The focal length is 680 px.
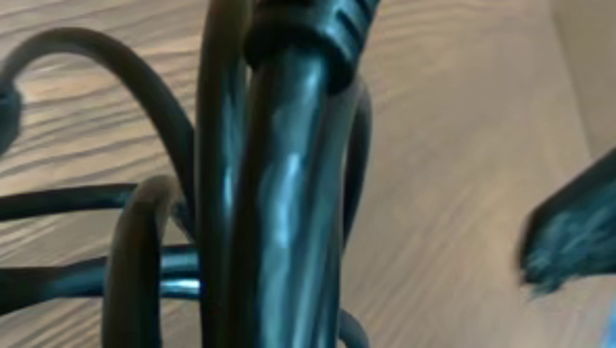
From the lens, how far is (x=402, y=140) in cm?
48.5

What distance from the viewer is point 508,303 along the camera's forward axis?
581 millimetres

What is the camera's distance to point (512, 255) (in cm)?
60.8

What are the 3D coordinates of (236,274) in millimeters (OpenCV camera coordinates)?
(-6, 9, 59)

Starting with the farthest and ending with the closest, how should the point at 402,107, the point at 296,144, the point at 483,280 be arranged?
the point at 483,280
the point at 402,107
the point at 296,144

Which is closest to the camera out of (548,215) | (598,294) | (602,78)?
(548,215)

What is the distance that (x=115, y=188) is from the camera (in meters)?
0.267

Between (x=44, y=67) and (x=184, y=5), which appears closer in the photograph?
(x=44, y=67)

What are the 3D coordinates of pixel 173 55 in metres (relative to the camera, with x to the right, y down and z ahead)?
(-0.063, -0.055, 0.318)

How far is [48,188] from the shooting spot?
0.821 ft

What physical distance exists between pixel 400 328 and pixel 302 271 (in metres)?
0.389

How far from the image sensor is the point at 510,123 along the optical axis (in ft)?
2.183

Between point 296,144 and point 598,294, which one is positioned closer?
point 296,144

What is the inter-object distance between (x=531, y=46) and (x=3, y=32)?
0.631 metres

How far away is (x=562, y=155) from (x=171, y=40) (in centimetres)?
58.1

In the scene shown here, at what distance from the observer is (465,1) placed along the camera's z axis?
630mm

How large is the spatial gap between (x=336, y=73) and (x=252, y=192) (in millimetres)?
14

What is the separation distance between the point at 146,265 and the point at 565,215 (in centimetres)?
8.6

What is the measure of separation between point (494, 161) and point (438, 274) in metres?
0.164

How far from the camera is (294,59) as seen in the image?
0.209 ft

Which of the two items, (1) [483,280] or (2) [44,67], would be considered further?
(1) [483,280]

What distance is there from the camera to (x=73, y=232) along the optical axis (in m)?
0.255

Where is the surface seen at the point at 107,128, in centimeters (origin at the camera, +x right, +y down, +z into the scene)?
(-8.4, -1.9, 27.9)
